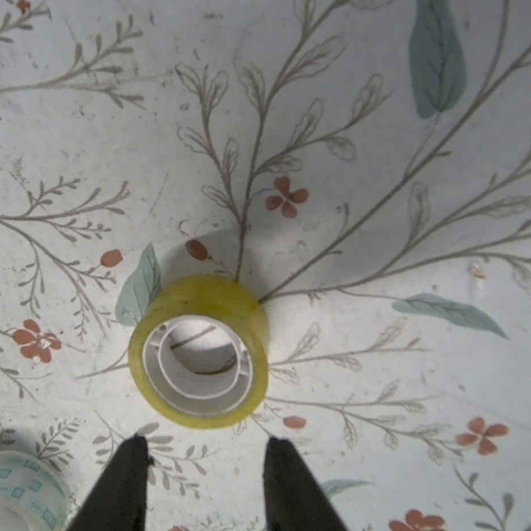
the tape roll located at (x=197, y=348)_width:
4.4cm.
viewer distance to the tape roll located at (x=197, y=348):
14.1cm.
